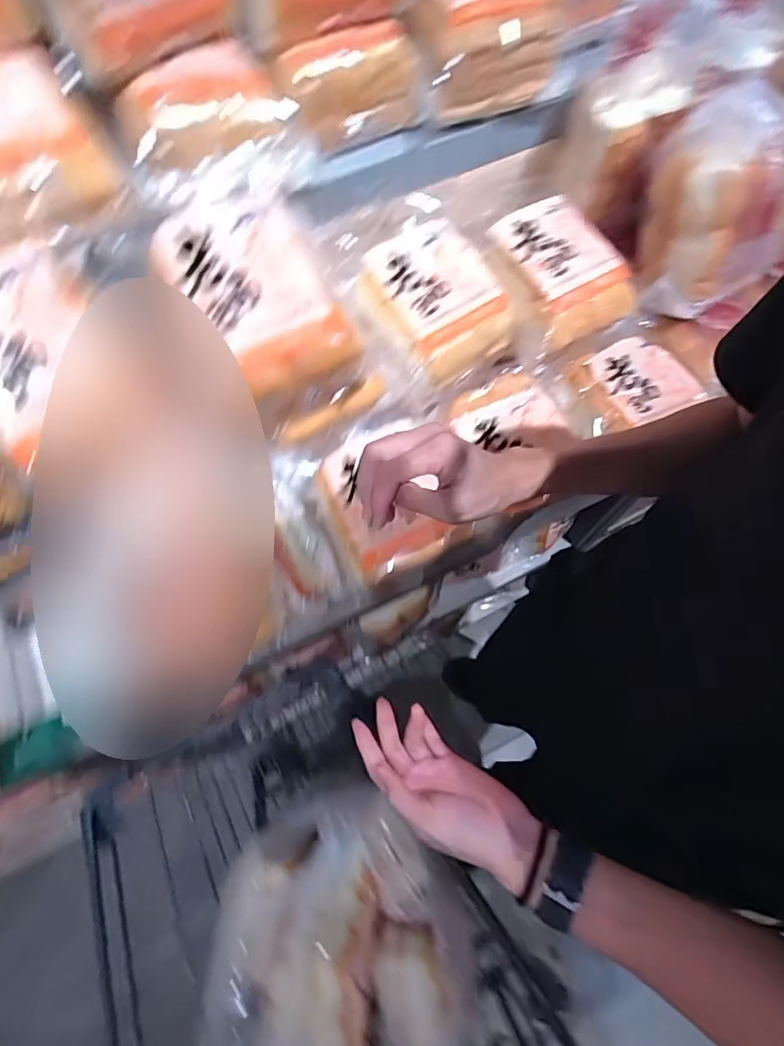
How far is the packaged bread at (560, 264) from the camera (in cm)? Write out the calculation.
Opposite edges: (530, 203), (600, 332)
Physical size ~ 18.4 cm
Size in pixels = sqrt((600 - 530)**2 + (332 - 203)**2) = 147 px
Focal length ~ 490 px
Depth = focal length * physical size / size in pixels = 490 * 18.4 / 147 = 61.3 cm
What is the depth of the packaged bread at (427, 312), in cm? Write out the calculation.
Opposite edges: (398, 228), (491, 363)
Physical size ~ 19.9 cm
Size in pixels = sqrt((491 - 398)**2 + (363 - 228)**2) = 164 px
Depth = focal length * physical size / size in pixels = 490 * 19.9 / 164 = 59.5 cm
